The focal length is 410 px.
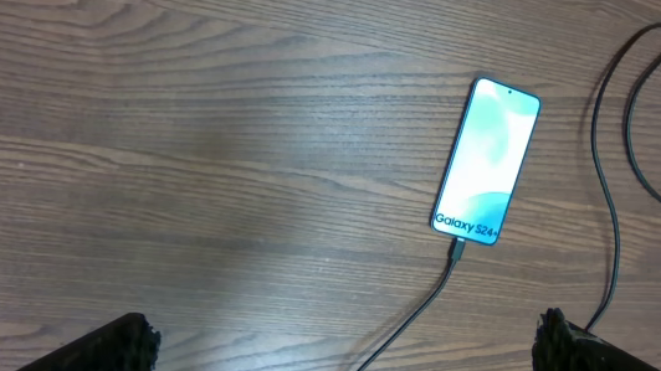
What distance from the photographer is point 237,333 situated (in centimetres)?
38.8

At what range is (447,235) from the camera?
407 mm

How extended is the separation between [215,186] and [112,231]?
97 millimetres

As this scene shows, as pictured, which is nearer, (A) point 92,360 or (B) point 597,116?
(A) point 92,360

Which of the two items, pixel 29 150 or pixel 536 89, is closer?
pixel 29 150

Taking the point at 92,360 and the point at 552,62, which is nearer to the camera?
the point at 92,360

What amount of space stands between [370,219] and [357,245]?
0.029 meters

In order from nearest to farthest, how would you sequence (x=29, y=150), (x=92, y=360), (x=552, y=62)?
(x=92, y=360)
(x=29, y=150)
(x=552, y=62)

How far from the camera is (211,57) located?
0.360 metres

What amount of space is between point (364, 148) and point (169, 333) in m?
0.252

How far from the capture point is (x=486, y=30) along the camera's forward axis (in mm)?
390

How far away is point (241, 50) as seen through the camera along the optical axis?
1.190ft

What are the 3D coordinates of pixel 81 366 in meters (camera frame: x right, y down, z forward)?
(-0.045, 0.033, 0.073)

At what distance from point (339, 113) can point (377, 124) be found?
3.7cm

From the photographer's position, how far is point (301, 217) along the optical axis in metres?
0.385

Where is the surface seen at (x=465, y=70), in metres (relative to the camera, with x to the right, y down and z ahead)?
(0.133, -0.113, 0.392)

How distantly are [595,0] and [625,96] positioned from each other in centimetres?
10.6

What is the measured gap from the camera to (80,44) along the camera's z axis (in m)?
0.345

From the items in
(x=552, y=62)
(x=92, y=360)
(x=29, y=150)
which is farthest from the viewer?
(x=552, y=62)

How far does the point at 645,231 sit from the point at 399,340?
311 millimetres

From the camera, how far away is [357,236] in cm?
39.4

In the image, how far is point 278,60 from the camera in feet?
1.206

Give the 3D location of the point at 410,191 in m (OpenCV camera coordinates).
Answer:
(0.080, 0.006, 0.397)
